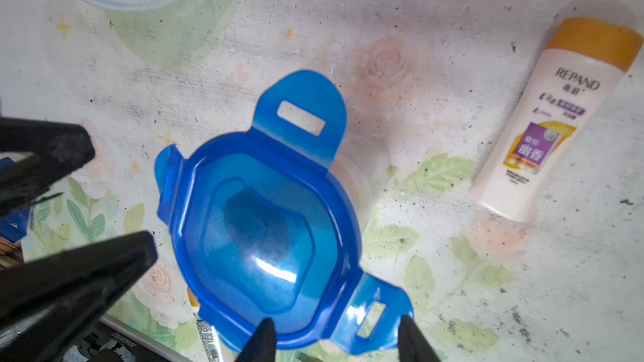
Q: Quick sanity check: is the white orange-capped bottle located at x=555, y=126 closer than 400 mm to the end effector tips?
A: yep
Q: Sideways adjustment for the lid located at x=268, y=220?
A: left 26 mm
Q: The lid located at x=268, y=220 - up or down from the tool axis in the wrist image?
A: up
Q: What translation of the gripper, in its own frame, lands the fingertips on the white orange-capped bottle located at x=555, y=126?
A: right 134 mm, up 34 mm, forward 102 mm
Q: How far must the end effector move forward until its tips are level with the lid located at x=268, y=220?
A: approx. 23 mm
